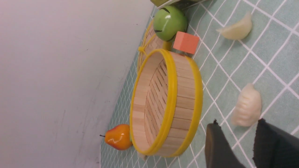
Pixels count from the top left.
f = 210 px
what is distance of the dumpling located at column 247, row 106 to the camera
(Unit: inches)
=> 10.1 in.
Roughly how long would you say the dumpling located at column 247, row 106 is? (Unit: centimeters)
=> 4.9 cm.
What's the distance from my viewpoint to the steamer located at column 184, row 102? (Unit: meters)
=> 0.364 m.
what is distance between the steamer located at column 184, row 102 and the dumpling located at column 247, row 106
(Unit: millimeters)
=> 123 mm.
